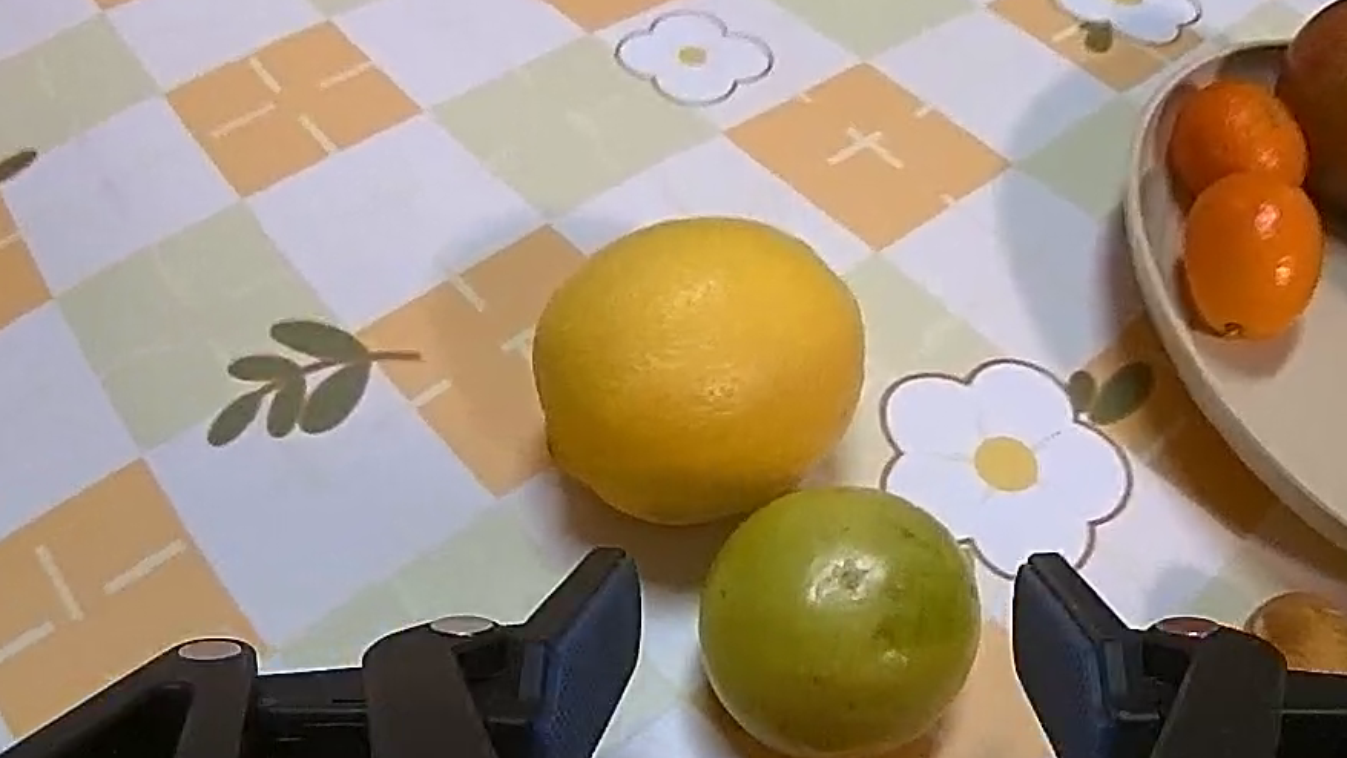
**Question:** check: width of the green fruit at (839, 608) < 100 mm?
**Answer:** Yep

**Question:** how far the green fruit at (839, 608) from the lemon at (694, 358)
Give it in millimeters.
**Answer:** Measured point to point, the green fruit at (839, 608) and the lemon at (694, 358) are 48 mm apart.

